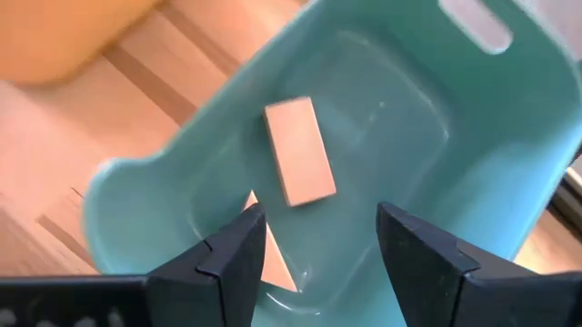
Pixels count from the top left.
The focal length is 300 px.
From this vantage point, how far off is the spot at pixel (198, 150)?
Estimated at 6.3 inches.
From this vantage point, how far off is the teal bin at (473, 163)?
Estimated at 7.3 inches.
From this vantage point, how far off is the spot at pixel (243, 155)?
Estimated at 7.2 inches.
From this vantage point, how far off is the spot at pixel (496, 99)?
Estimated at 6.9 inches.
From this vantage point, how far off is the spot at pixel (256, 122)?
Estimated at 7.3 inches.
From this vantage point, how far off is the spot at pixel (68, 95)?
Estimated at 6.7 inches.
